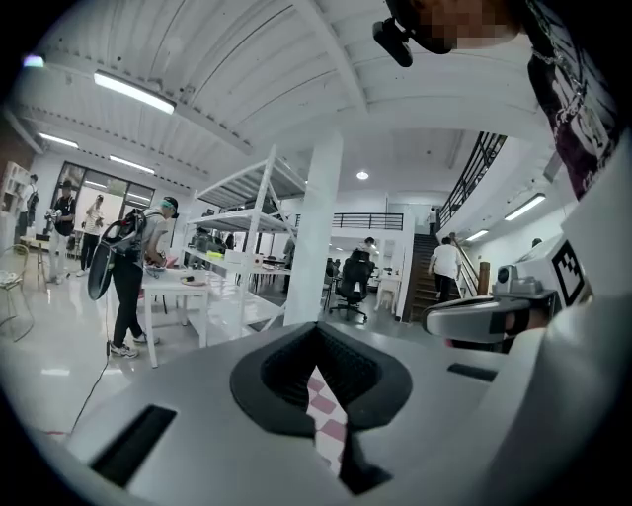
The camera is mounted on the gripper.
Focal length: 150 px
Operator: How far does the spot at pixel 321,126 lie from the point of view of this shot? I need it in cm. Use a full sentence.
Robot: From where the picture was taken, the spot at pixel 321,126 is about 150.5 centimeters away.
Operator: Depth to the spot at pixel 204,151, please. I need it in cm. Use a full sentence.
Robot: Along the camera's viewing axis, the spot at pixel 204,151 is 228.3 centimeters out.
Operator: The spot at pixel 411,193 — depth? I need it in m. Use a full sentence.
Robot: The estimated depth of the spot at pixel 411,193 from the camera is 5.733 meters.
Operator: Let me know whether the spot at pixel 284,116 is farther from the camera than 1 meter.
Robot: yes
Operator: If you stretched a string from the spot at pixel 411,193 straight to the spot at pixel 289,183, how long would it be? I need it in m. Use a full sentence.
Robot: In the real scene, the spot at pixel 411,193 and the spot at pixel 289,183 are separated by 6.631 meters, point to point.
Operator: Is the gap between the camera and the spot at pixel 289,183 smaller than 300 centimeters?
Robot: yes
